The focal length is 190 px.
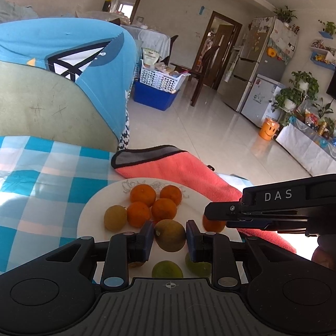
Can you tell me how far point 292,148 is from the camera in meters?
1.98

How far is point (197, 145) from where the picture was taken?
1.33 meters

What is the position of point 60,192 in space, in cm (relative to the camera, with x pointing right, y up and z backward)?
(-15.0, -3.3, -24.0)

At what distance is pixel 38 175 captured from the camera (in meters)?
0.25

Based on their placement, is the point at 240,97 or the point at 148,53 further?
the point at 240,97

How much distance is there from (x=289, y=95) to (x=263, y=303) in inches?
105.34

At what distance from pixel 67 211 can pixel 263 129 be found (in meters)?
2.37

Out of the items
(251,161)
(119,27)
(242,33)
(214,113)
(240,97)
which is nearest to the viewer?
(119,27)

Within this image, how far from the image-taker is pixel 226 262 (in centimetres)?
7.1

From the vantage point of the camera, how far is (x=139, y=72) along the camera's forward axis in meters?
1.61

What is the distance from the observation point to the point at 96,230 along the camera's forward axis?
196mm

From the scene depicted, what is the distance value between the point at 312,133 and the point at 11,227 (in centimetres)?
241.5

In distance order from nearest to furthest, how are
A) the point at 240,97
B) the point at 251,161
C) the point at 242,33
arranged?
the point at 251,161, the point at 240,97, the point at 242,33

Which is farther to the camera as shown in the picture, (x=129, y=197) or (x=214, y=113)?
(x=214, y=113)

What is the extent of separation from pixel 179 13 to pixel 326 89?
353.0cm

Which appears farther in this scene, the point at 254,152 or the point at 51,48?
the point at 254,152

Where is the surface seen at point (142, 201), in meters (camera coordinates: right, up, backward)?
(-0.032, -0.042, -0.237)

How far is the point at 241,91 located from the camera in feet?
9.11

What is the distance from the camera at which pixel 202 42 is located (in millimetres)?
3897

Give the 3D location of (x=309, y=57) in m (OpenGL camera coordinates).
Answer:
(2.044, 1.662, -1.939)

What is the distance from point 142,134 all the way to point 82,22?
0.98 m

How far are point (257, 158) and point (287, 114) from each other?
110.8 centimetres

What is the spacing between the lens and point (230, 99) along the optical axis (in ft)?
10.16
